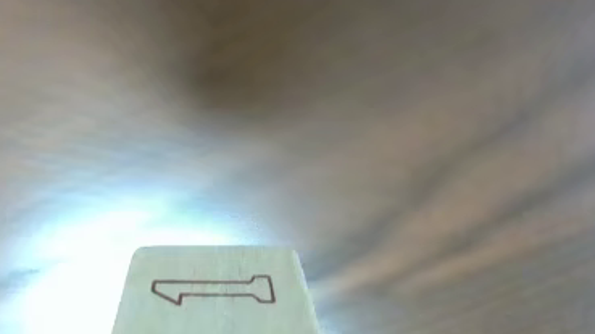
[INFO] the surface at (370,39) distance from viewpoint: 14.1 centimetres.
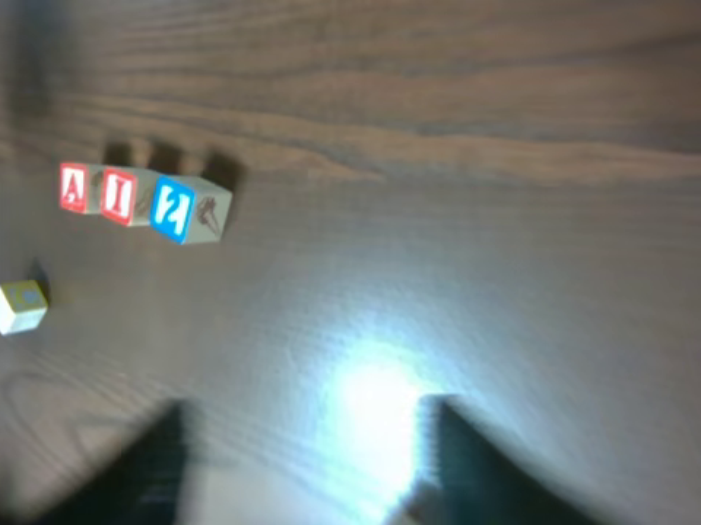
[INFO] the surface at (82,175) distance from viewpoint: 28.4 centimetres.
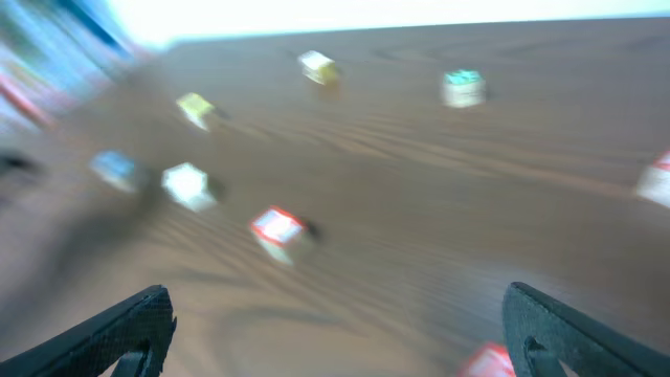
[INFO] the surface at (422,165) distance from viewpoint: 34.4 centimetres.
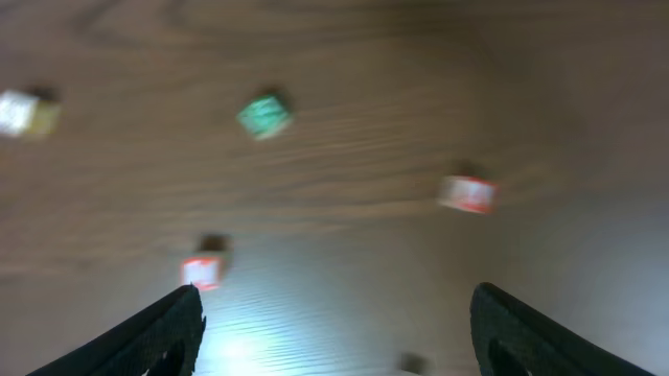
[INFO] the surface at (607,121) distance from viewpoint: 36.5 centimetres.
